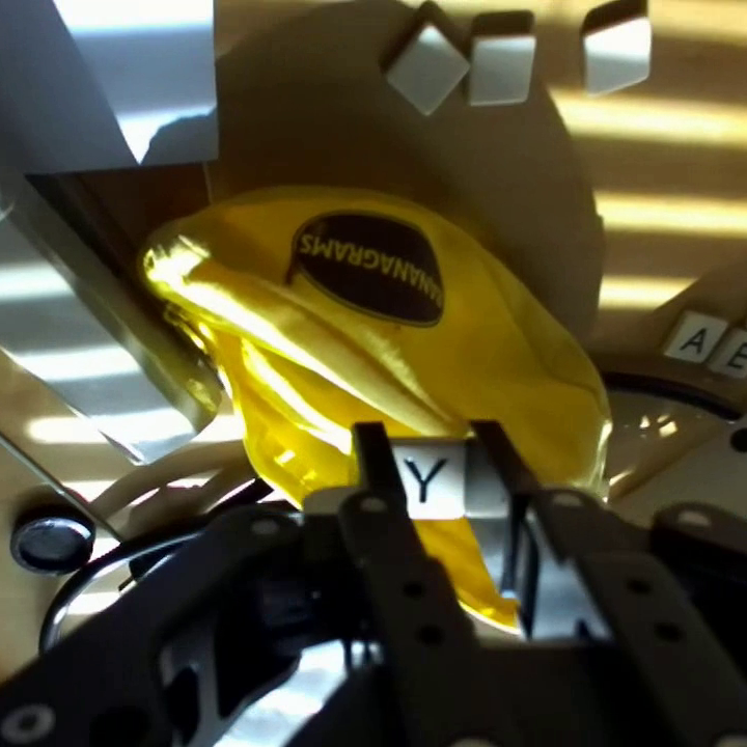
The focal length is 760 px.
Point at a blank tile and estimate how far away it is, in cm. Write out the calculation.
Position in the image: (429, 68)
Edges: (405, 49), (452, 90)
Span in the image = sqrt((452 - 405)^2 + (90 - 49)^2) = 62 px
Actual span: about 1.8 cm
Distance from the camera = focal length * actual span / span in the image = 760 * 1.8 / 62 = 22.1 cm
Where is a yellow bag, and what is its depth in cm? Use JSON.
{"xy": [359, 317], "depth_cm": 20.8}
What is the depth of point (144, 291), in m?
0.229
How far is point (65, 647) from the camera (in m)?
0.094
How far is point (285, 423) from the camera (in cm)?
24.3
